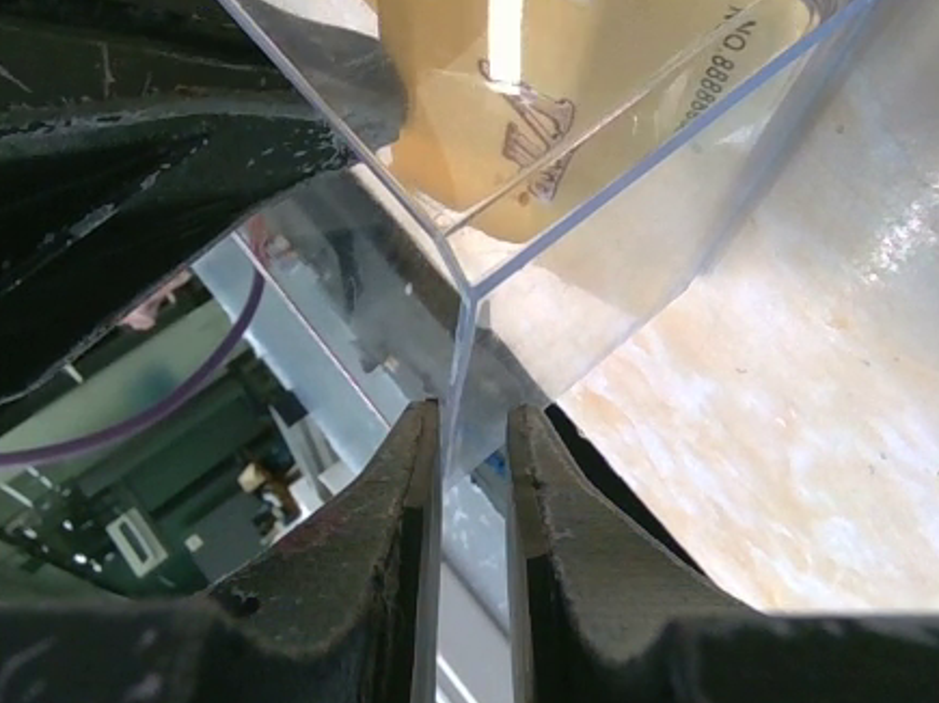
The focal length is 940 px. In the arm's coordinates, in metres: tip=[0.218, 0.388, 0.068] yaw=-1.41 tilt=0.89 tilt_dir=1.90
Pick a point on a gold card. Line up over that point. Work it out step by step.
Gold card: pixel (575, 22)
Going straight down, the gripper lands at: (681, 267)
Error right in the picture ≈ -0.020 m
Error up in the picture ≈ 0.048 m
Picture right, in the arm's axes = (cos(yaw), sin(yaw)) = (cos(-1.41), sin(-1.41)) = (0.160, -0.987)
Picture up, in the arm's axes = (-sin(yaw), cos(yaw)) = (0.987, 0.160)
Move = error right × picture right + error up × picture up = -0.020 × (0.160, -0.987) + 0.048 × (0.987, 0.160) = (0.044, 0.027) m
New position = tip + move = (0.218, 0.388) + (0.044, 0.027) = (0.262, 0.415) m
Length of the move = √(0.044² + 0.027²) = 0.052 m
Lined up to begin with (within 0.02 m)? 0.052 ≥ 0.02, so no
